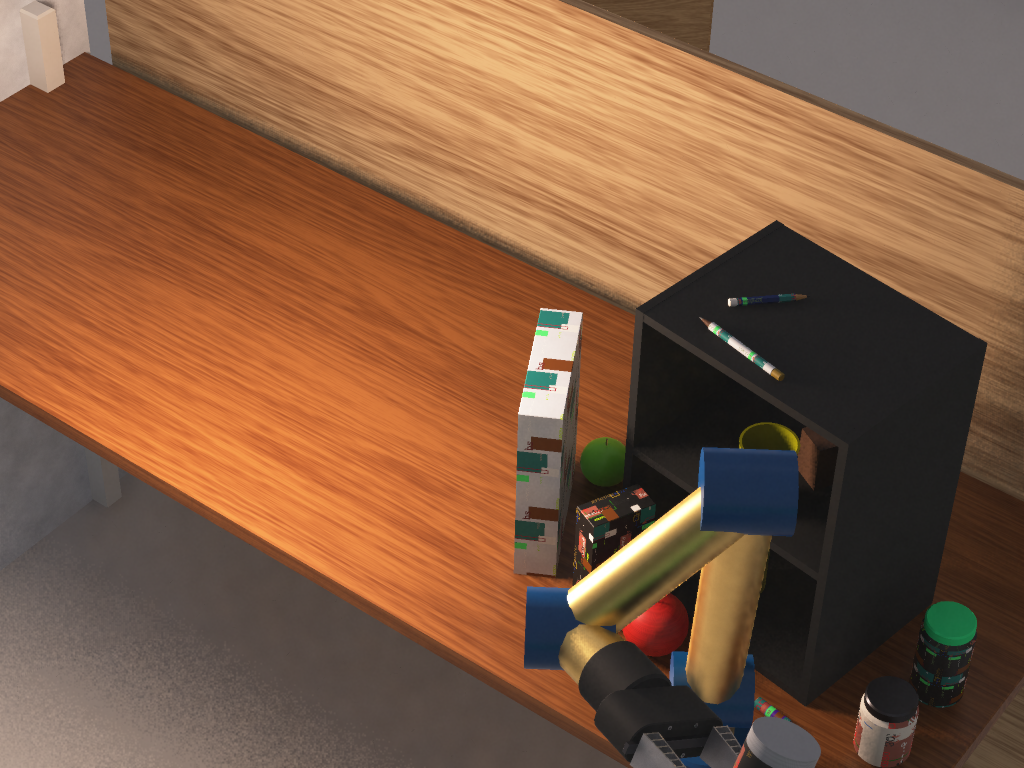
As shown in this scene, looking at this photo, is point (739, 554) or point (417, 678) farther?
point (417, 678)

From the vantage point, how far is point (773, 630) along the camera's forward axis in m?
2.702

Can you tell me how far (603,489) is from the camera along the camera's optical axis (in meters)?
2.900

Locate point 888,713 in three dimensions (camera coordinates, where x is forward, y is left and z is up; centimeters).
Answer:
(249.7, -42.8, -37.5)

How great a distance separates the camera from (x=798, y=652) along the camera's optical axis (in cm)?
267.5

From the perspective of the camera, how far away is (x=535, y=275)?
3.239 m

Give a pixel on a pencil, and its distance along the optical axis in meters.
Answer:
(765, 299), 2.515 meters

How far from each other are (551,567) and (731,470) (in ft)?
2.220

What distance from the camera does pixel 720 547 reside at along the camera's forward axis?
2.160 meters

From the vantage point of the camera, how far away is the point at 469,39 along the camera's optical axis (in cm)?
319.1

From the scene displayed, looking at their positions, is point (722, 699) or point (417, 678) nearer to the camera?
point (722, 699)

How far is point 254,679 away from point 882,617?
1.542m

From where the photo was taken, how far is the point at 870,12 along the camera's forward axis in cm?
560.1

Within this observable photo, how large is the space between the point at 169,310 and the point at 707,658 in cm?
112.5

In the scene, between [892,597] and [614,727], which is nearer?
[614,727]

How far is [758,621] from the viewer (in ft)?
8.899

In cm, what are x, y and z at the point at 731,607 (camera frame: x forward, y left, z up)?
(228.3, -22.8, -23.2)

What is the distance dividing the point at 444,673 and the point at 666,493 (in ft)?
4.087

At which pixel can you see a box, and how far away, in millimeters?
(547, 442), 2625 millimeters
